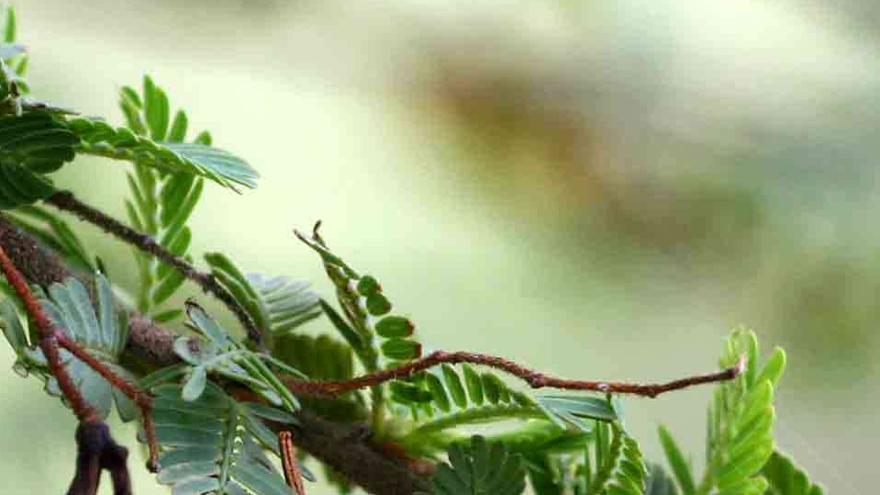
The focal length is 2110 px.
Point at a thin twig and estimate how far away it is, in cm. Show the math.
Location: (511, 367)
Opposite edges: (287, 379), (738, 375)
Size in pixels = √((738 - 287)² + (379 - 375)²) = 451 px
Actual size ≈ 3.0 cm
Distance from the camera = focal length × actual size / size in pixels = 2110 × 3.0 / 451 = 14.0 cm
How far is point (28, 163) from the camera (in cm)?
14.5
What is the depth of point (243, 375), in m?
0.142
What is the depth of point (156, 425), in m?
0.142
